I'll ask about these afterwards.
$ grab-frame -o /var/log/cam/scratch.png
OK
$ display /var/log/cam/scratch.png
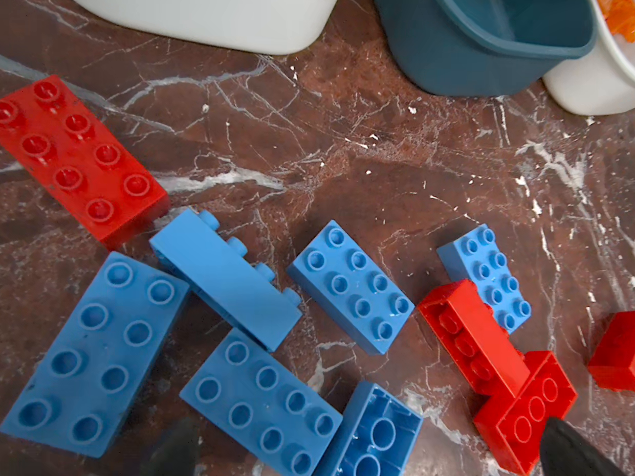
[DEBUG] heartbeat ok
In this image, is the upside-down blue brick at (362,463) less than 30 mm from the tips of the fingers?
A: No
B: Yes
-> A: No
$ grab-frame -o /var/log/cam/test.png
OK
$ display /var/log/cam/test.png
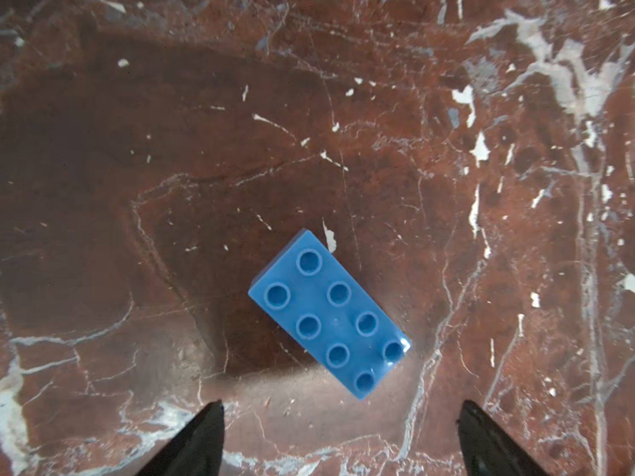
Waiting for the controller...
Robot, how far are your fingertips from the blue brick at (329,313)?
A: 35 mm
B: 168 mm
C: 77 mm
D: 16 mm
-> A: 35 mm
